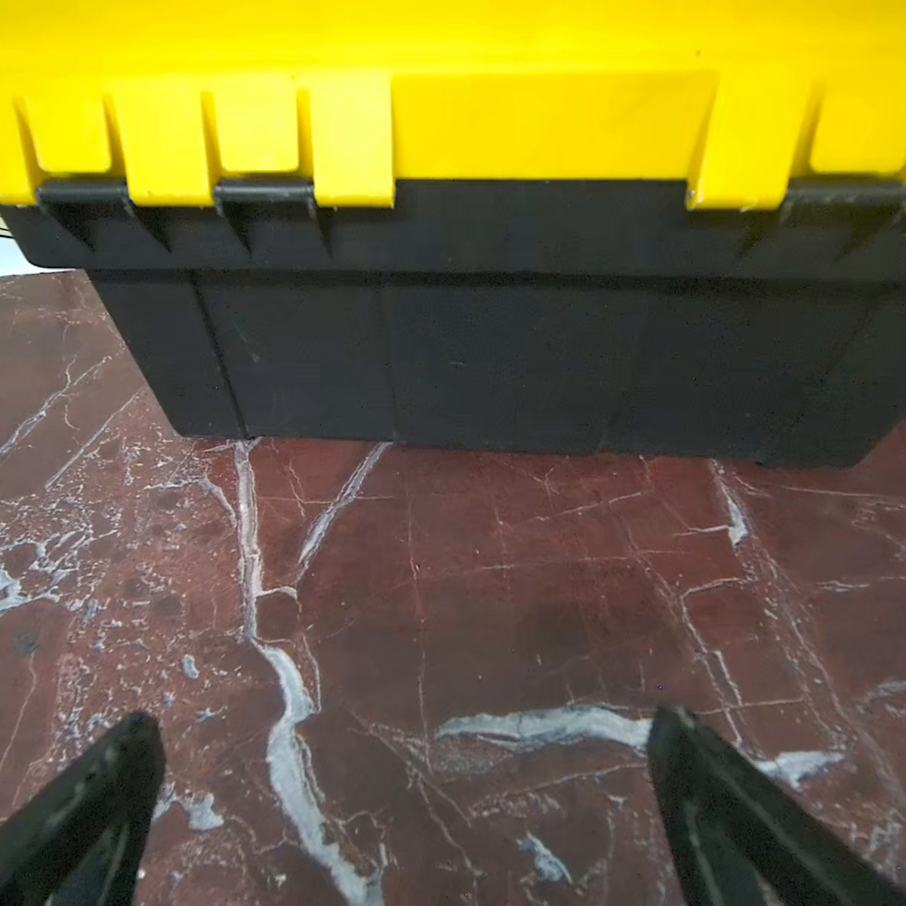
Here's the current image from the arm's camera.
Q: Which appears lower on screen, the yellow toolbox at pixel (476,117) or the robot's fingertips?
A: The robot's fingertips.
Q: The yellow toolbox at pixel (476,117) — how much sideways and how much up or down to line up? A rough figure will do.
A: 2 cm to the right, 10 cm up.
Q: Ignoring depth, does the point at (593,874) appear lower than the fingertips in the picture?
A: Yes.
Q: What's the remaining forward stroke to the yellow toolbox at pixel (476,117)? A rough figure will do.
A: About 9 cm.
